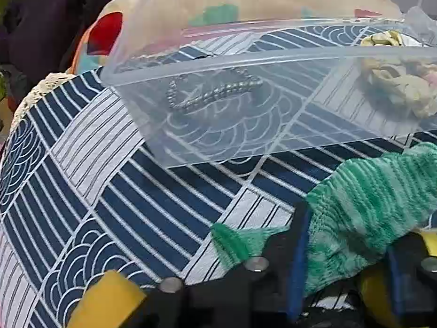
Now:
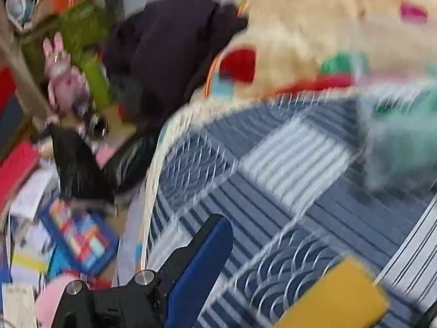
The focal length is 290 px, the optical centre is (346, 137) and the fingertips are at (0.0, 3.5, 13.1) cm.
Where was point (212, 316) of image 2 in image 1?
out of view
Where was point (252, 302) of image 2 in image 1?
[58, 314]
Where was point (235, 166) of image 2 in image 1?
[45, 154]
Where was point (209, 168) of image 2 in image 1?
[28, 158]
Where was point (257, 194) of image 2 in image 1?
[58, 184]
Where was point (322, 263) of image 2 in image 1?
[110, 265]
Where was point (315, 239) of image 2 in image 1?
[106, 235]
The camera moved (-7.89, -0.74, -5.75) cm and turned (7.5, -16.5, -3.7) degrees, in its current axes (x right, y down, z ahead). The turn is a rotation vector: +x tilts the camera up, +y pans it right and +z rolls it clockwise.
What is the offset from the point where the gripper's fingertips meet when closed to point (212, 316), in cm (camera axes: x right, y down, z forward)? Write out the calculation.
Same point in image 1: out of view, so can't triangulate
Depth by eye ≈ 14.7 cm
Right of the camera ≈ -8.8 cm
Down from the camera ≈ 11.7 cm
From the fingertips = (right, down, depth) - fingertips = (-8.8, 11.7, 14.7) - (0.0, 3.5, 13.1) = (-8.8, 8.2, 1.6) cm
Is that point where the fingertips would close? no
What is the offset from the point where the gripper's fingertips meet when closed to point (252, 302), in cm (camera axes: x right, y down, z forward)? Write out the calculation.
Same point in image 1: (58, 314)
Lens distortion: too large to triangulate
Depth by eye ≈ 15.8 cm
Right of the camera ≈ -6.1 cm
Down from the camera ≈ 10.7 cm
From the fingertips = (right, down, depth) - fingertips = (-6.1, 10.7, 15.8) - (0.0, 3.5, 13.1) = (-6.1, 7.2, 2.7) cm
Is that point where the fingertips would close? no
